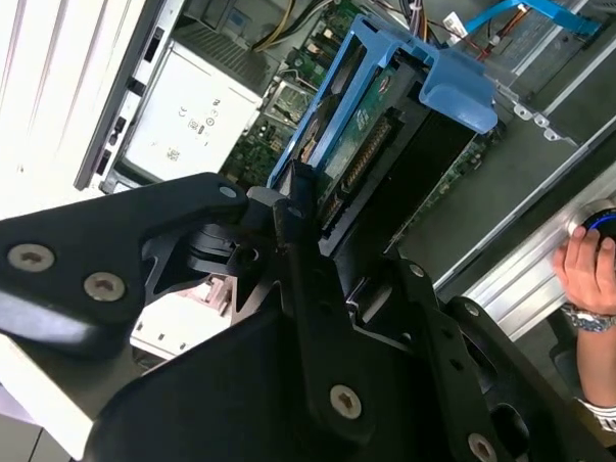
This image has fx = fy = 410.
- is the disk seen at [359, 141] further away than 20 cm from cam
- No.
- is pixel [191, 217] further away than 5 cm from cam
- Yes.
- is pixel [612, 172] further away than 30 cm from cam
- Yes.
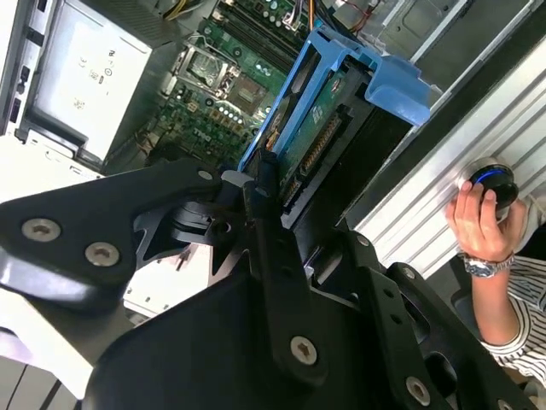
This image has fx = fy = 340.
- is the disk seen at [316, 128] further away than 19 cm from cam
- No.
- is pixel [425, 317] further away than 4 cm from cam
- Yes.
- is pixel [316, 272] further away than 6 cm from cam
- Yes.
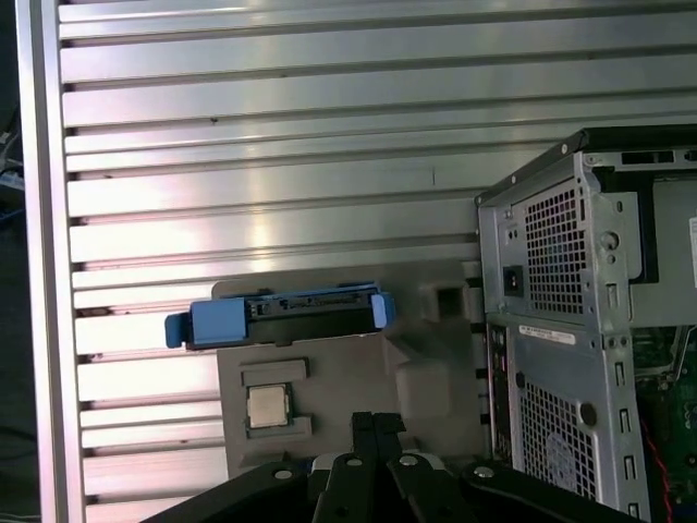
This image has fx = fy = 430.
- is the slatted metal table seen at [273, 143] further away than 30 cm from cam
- Yes.
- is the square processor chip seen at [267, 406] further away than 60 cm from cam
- No.
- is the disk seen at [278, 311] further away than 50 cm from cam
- No.
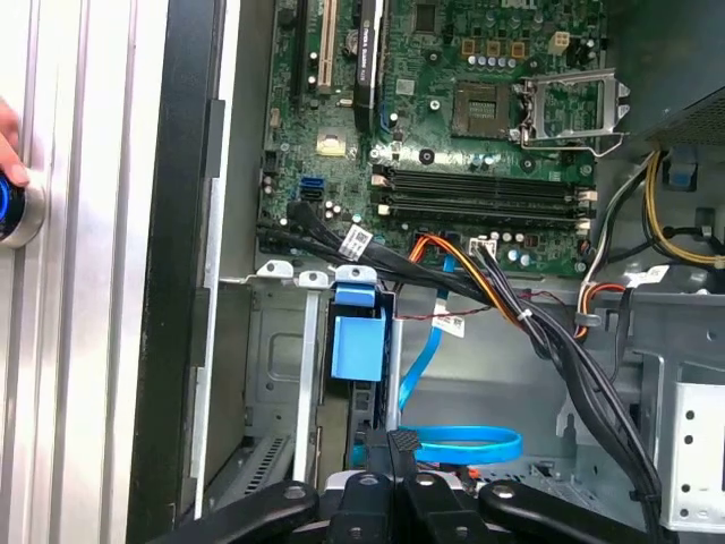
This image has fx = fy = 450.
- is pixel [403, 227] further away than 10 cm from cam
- Yes.
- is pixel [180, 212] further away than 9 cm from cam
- Yes.
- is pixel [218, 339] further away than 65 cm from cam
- No.
